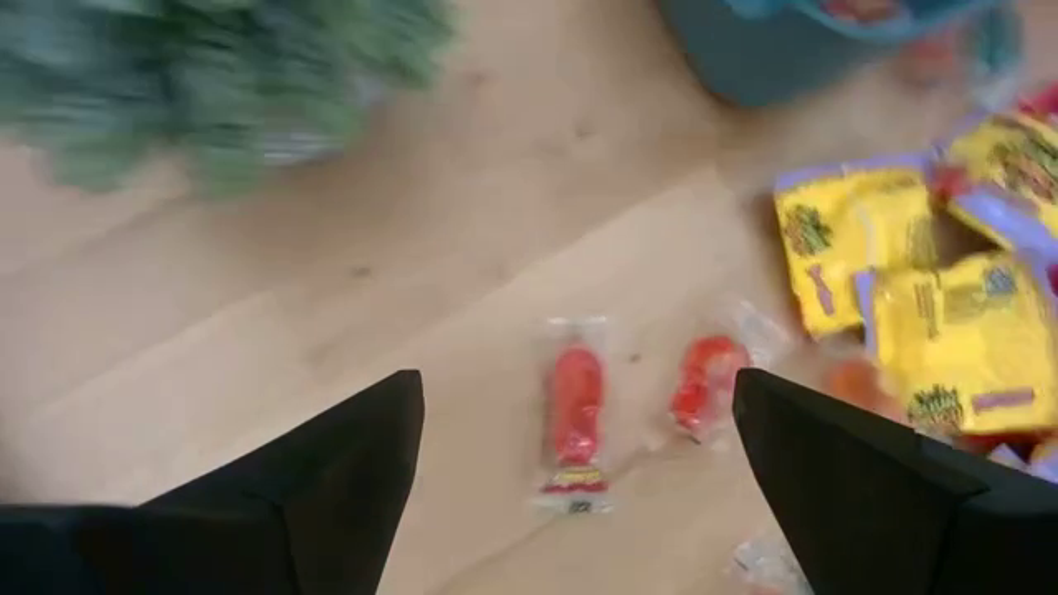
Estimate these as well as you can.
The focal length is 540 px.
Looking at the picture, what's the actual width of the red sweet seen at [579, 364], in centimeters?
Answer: 2.1 centimeters
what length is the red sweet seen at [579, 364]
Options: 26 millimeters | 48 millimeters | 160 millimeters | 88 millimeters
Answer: 48 millimeters
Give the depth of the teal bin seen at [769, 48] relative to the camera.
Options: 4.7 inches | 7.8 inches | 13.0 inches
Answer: 7.8 inches
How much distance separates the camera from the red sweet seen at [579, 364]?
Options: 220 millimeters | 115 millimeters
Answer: 220 millimeters
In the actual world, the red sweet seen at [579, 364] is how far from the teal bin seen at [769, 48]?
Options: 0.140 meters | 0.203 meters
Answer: 0.140 meters
